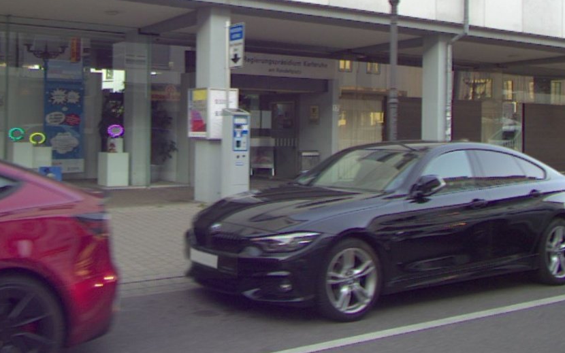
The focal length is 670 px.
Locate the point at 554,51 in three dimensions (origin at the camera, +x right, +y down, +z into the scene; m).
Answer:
(7.70, -3.54, 20.82)

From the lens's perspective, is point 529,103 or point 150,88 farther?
point 529,103

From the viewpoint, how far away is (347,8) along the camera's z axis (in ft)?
45.6

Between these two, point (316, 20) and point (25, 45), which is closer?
point (316, 20)

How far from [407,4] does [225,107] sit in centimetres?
541

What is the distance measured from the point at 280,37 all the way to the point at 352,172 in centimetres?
938

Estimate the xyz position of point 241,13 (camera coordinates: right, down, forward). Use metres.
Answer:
(-0.82, -3.15, 13.39)

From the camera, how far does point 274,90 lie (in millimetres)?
19039

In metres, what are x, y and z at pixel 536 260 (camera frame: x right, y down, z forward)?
(2.41, 0.76, 7.15)

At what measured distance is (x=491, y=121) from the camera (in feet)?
74.7

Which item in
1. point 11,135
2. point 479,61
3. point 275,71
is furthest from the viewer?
point 479,61

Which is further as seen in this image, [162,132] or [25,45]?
[25,45]

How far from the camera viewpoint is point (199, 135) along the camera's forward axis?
12303mm

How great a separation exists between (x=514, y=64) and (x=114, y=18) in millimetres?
15619

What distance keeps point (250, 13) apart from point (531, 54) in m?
11.3

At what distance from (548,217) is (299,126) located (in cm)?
1107

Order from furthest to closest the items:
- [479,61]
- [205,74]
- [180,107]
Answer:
[479,61]
[180,107]
[205,74]

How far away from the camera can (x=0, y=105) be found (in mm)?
14296

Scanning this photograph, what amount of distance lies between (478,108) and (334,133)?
6359 millimetres

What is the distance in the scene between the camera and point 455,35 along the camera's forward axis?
1728 cm

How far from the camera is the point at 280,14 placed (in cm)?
1374

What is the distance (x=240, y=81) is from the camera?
15638 millimetres

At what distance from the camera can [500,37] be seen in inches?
704
